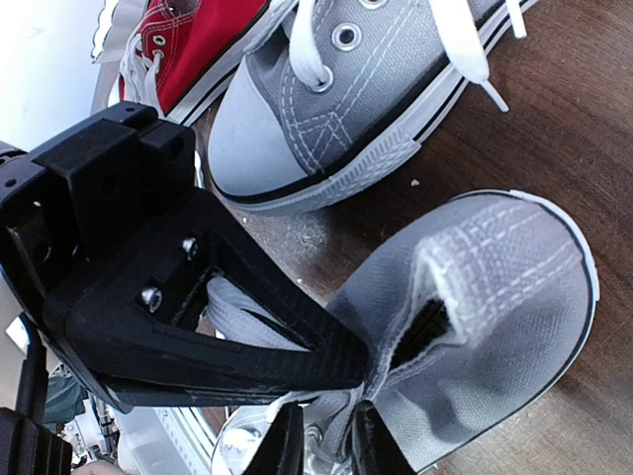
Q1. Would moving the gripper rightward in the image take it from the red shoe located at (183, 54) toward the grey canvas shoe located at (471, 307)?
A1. yes

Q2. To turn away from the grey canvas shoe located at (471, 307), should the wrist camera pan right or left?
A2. left

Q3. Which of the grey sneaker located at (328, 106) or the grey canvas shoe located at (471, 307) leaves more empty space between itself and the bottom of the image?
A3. the grey sneaker

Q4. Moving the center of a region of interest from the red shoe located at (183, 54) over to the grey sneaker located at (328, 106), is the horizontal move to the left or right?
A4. right

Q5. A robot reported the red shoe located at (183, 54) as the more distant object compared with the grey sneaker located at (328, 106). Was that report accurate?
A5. yes

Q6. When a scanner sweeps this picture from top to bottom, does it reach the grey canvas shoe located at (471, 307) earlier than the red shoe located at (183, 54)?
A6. no

